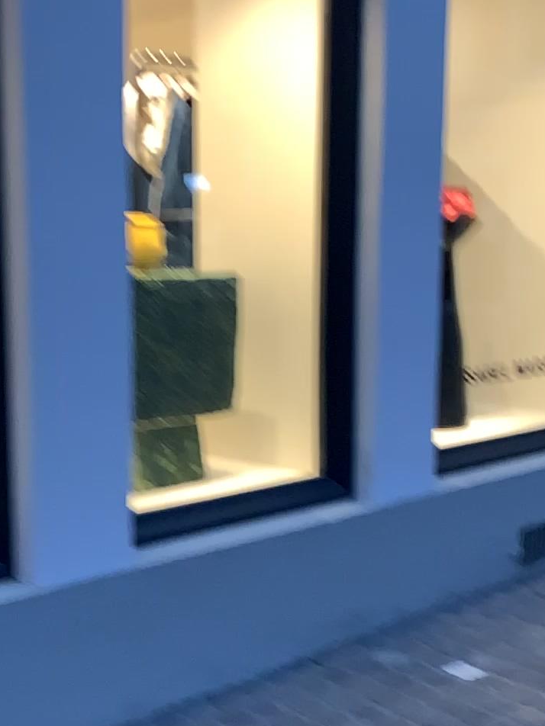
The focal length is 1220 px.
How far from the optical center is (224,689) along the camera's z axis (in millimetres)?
3209

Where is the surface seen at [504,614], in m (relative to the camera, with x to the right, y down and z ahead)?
(0.74, 0.80, 3.89)

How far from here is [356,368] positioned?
368cm

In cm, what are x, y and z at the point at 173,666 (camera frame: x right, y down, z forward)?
(-25, 78, 307)

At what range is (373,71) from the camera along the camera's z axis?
3.59 metres

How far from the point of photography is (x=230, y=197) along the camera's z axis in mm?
4066

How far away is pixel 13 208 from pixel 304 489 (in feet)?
4.54

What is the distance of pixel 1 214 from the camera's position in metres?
2.75

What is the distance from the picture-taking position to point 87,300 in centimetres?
280

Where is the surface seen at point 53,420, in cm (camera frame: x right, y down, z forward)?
(-51, 13, 277)

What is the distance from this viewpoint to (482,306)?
4493 millimetres

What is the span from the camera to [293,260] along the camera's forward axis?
12.7ft

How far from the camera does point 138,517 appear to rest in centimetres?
324
